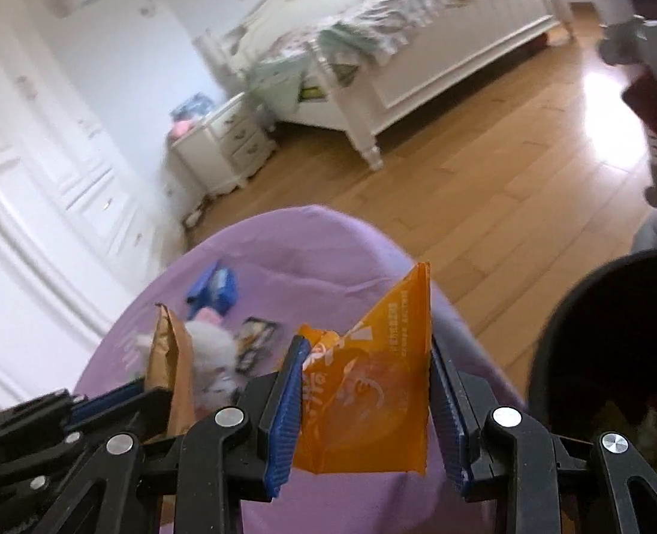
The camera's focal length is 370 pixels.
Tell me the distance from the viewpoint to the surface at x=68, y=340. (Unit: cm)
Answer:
74.6
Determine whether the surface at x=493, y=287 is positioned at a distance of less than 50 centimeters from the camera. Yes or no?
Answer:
No.
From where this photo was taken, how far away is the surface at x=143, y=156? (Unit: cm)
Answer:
249.4
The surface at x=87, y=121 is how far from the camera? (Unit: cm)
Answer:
179.0
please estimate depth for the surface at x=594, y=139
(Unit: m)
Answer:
1.085
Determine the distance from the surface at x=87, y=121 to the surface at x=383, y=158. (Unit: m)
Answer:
1.800
